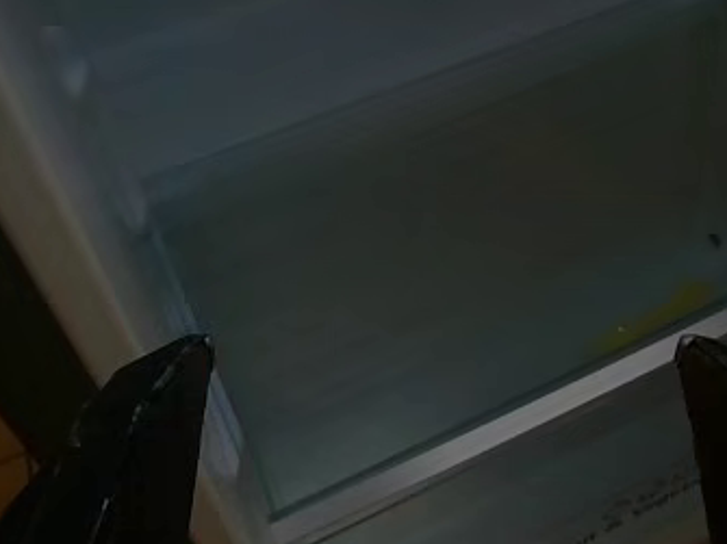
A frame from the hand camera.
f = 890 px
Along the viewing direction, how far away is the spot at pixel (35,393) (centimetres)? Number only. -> 22.5
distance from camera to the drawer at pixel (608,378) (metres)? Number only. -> 0.380
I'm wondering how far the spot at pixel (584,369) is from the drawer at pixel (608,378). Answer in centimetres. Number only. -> 1.4
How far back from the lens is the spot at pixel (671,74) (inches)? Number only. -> 22.4
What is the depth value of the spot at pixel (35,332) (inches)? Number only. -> 8.5
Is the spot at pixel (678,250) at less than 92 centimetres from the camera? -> Yep
